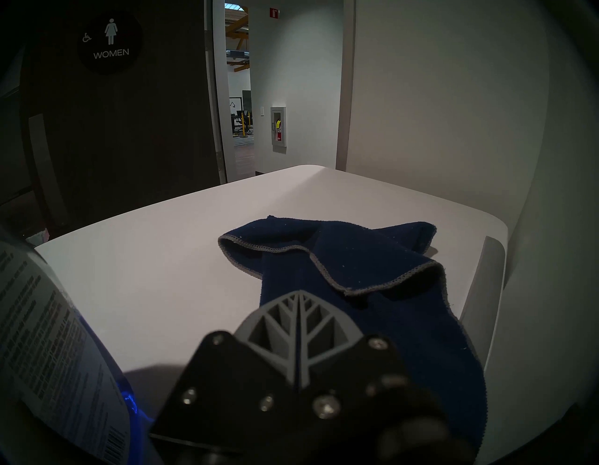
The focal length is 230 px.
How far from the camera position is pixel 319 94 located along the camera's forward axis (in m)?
2.333

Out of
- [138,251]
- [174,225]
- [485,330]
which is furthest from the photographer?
[174,225]

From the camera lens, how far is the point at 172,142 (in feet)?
3.442

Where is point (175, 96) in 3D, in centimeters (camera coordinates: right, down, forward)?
(-58.8, -65.0, 98.1)

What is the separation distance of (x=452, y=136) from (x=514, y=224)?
0.218m

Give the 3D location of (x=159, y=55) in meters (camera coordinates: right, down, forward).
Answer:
(-0.626, -0.797, 0.845)

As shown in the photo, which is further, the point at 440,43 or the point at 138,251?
the point at 440,43

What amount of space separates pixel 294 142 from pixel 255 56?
54.84 inches

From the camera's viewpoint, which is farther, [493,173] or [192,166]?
[192,166]

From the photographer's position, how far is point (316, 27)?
205.3cm

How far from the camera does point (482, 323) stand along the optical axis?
166mm

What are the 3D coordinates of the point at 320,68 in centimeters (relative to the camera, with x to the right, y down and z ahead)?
(22.5, -173.1, 221.6)

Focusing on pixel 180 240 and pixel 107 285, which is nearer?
pixel 107 285

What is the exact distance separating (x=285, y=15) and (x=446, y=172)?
3.022 meters

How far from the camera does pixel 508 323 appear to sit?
6.73 inches

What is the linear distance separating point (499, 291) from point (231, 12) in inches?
174.87

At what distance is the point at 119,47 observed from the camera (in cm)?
70.6

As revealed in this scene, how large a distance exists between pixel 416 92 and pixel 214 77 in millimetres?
1080

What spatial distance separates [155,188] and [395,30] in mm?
1152

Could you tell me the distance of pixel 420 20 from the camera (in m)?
0.371

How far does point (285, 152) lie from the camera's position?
10.053ft

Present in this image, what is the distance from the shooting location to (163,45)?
83.7 cm

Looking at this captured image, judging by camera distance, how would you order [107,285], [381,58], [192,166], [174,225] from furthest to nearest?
[192,166] → [381,58] → [174,225] → [107,285]
